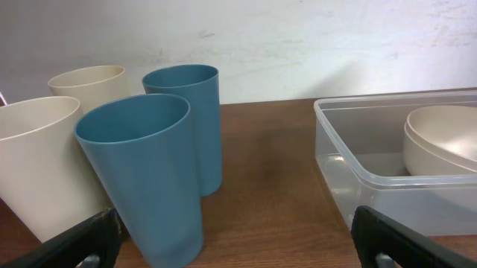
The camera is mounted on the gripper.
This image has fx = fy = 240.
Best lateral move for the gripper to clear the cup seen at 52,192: right.
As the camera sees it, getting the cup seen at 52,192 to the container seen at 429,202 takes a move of 0.361 meters right, 0.010 meters down and 0.004 meters forward.
